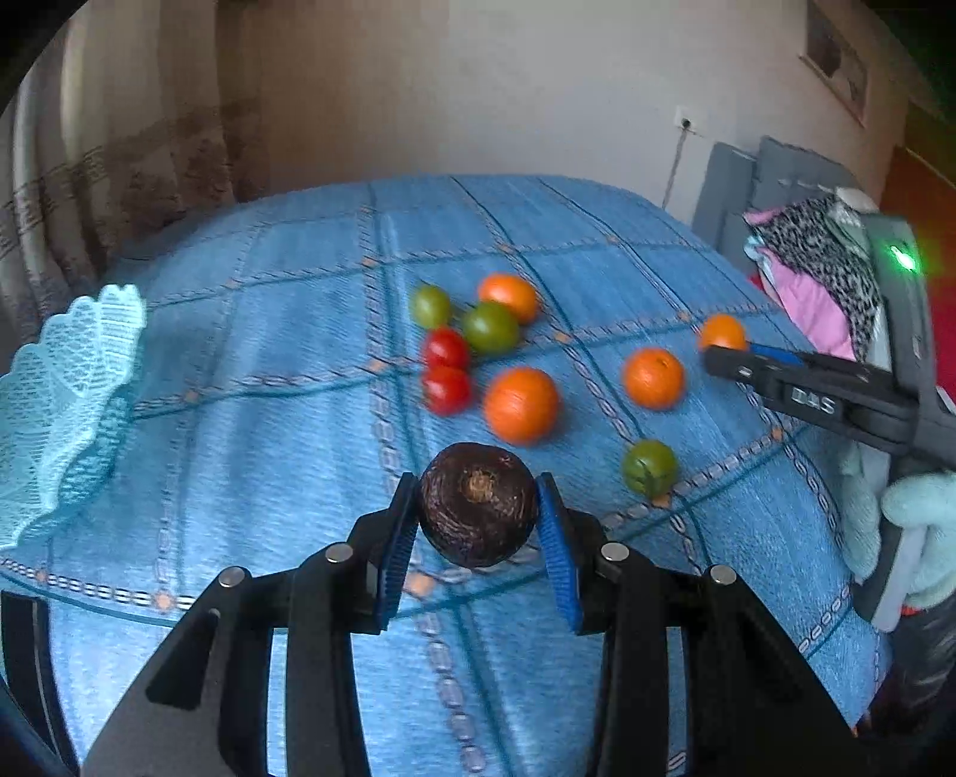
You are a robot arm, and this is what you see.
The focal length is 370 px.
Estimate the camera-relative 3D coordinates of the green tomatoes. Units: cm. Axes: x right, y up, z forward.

(1.0, 3.9, 21.5)

